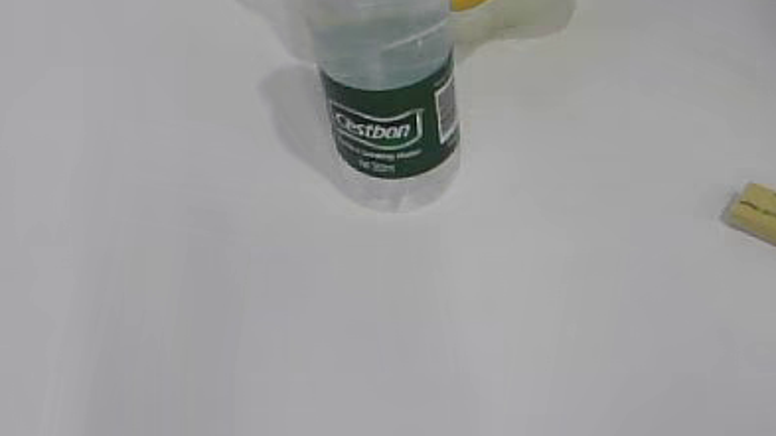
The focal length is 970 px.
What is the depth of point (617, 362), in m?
0.413
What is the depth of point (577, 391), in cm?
40.4
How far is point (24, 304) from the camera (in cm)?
43.8
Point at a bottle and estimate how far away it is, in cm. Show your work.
Pixel: (378, 4)
Opposite edges: (314, 43), (450, 31)
Size in pixels = sqrt((450 - 314)^2 + (43 - 31)^2) = 137 px
Real size ≈ 5.6 cm
Depth = focal length * real size / size in pixels = 970 * 5.6 / 137 = 39.6 cm
